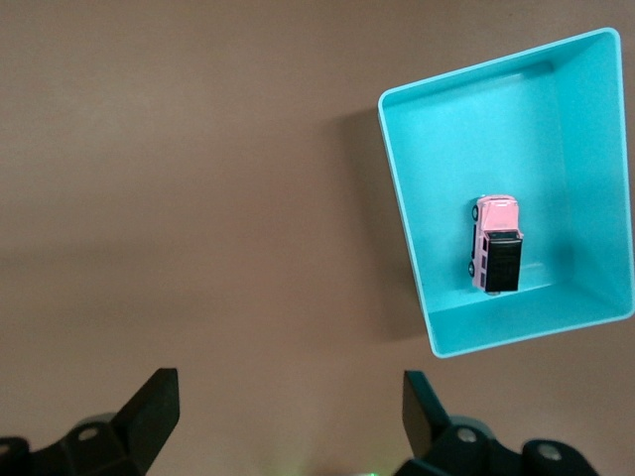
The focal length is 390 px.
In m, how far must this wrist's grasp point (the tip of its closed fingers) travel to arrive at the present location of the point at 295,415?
0.50

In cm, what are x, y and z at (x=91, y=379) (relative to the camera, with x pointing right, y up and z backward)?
(-36.7, -22.5, -61.1)

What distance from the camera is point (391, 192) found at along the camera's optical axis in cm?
51.8

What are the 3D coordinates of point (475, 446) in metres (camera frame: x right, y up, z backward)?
(0.041, -0.054, -0.099)

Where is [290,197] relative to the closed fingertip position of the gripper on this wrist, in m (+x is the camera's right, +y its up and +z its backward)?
(-0.030, 0.117, -0.360)

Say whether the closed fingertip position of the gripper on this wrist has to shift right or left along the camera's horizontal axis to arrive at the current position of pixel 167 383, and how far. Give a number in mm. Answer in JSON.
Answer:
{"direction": "left", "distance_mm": 45}

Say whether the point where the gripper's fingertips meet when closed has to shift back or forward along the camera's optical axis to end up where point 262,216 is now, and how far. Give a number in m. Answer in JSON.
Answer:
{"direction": "forward", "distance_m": 0.369}

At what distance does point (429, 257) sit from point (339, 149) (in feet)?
0.64

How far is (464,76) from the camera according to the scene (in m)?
0.42

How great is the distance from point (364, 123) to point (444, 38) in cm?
13.8

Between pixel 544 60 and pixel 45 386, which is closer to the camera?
pixel 544 60

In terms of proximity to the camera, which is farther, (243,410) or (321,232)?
(243,410)

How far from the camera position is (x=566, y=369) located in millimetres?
577

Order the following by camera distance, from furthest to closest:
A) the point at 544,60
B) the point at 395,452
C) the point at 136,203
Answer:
the point at 395,452 > the point at 136,203 > the point at 544,60

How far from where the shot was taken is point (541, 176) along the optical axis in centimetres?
50.6

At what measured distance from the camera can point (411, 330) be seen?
57.0 centimetres

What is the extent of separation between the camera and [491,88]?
48.0 centimetres

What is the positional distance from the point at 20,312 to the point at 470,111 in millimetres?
716

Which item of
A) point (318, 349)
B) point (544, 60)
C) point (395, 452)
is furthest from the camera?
point (395, 452)

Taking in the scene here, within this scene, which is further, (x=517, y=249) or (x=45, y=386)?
(x=45, y=386)

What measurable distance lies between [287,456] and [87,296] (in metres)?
0.41

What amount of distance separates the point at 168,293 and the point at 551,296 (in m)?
0.54

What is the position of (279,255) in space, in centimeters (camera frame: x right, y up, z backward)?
(-5.8, -2.2, -54.6)

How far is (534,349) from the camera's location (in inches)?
22.48

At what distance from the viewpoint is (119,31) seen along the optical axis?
0.48 metres

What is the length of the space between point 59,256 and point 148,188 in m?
0.18

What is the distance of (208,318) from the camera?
0.57 meters
